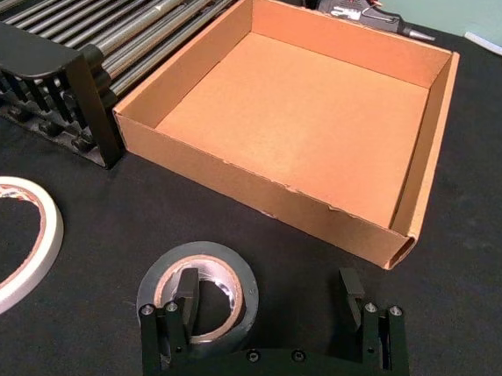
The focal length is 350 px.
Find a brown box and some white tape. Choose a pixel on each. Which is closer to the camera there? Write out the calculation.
Brown box: pixel (304, 113), depth ≈ 28.9 cm
White tape: pixel (5, 294), depth ≈ 17.8 cm
Comparison: 17.8 < 28.9
Closer: white tape
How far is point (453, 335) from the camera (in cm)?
18.5
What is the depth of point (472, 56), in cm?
35.8
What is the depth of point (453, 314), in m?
0.192
